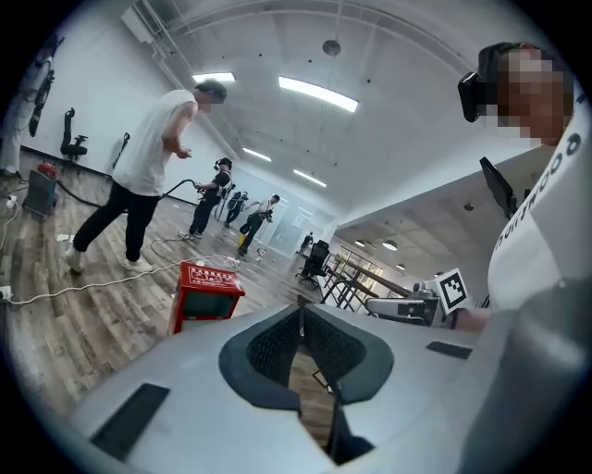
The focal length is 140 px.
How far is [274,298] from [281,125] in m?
4.679

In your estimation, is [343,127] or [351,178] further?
[351,178]

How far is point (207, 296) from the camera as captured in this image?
64.9 cm

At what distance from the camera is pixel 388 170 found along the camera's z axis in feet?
10.814

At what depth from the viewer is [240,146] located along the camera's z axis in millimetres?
4981

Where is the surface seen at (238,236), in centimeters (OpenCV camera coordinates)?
(-200.0, 4.2, 439.9)

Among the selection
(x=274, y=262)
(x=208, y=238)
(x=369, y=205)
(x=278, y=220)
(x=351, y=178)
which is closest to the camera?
(x=208, y=238)

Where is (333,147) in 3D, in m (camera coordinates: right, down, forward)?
(1.017, -2.597, 3.705)

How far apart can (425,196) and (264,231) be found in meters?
4.973

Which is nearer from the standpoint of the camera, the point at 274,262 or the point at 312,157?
the point at 274,262

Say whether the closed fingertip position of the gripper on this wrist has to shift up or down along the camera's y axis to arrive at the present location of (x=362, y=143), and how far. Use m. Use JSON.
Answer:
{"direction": "up", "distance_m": 2.365}

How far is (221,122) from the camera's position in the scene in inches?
138.49

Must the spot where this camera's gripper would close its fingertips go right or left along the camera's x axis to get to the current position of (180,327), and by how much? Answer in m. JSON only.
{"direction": "left", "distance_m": 0.623}

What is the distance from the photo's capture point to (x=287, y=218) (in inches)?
215.97

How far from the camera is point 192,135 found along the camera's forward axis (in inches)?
128.72

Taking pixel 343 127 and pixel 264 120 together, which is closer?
pixel 343 127

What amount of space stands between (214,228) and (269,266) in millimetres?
2039

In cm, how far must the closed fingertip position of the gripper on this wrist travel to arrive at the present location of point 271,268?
318.6

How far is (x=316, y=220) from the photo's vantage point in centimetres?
559.9

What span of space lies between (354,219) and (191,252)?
12.804 ft

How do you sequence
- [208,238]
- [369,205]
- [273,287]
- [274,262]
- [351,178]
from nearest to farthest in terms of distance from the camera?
[273,287]
[208,238]
[369,205]
[274,262]
[351,178]

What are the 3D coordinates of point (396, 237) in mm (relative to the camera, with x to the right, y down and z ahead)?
(4404, 100, 5624)

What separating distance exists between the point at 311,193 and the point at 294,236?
1.842m

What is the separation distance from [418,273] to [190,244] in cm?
846.4

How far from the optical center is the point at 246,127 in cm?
439.9

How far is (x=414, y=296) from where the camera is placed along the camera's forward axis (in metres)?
0.203

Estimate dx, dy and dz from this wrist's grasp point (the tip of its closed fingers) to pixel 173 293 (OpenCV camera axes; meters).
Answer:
(-1.112, 0.455, 0.828)
